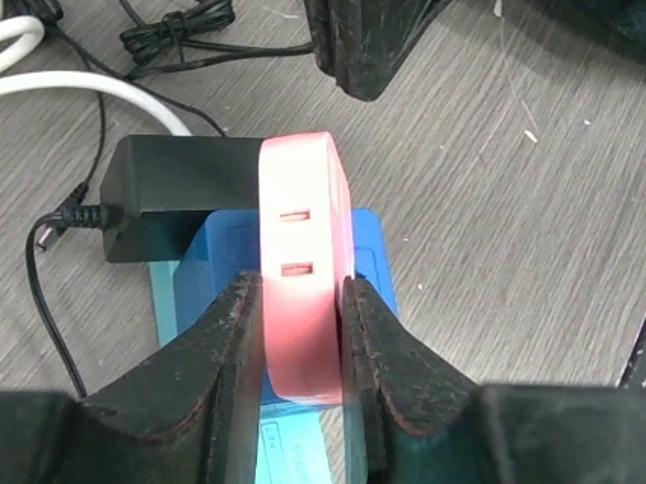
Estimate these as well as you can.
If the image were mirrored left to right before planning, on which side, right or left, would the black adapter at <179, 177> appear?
right
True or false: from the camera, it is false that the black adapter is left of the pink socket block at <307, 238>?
false
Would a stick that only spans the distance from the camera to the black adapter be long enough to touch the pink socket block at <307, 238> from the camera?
yes
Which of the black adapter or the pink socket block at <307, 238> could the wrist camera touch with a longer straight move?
the black adapter
